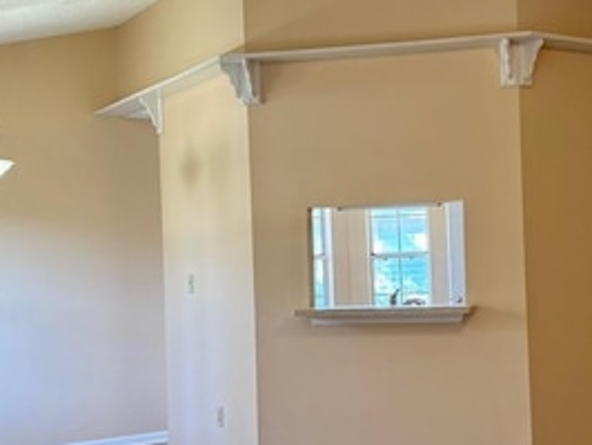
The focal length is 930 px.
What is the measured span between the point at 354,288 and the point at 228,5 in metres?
1.78

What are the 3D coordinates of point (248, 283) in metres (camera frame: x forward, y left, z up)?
(5.34, 0.26, -0.35)

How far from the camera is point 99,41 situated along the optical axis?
714cm

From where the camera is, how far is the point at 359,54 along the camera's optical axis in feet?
16.8

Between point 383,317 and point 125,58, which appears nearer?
point 383,317

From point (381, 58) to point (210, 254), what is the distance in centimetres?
162

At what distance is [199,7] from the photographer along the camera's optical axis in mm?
5868

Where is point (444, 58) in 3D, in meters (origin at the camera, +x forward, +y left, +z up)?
(5.02, -0.80, 0.88)

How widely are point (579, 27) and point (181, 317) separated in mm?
3086

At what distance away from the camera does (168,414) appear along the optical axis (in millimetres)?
6553

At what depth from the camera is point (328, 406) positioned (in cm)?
515

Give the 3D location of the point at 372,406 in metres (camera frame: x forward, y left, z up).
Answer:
(5.07, -0.42, -1.01)

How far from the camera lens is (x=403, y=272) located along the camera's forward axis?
536 cm

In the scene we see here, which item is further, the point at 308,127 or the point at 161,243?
the point at 161,243

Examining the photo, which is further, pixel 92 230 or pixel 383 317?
pixel 92 230

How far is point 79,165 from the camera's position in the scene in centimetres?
703

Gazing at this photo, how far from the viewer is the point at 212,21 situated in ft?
18.6

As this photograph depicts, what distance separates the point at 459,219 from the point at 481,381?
882 millimetres

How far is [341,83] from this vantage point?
17.0 ft

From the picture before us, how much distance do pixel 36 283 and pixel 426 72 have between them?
3340 mm

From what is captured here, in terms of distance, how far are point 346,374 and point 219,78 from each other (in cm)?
191
